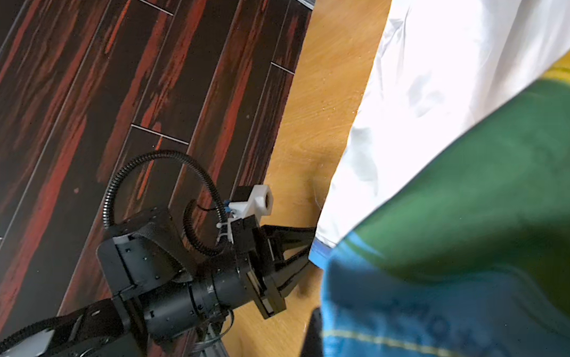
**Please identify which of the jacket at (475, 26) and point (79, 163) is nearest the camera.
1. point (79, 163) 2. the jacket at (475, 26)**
2.

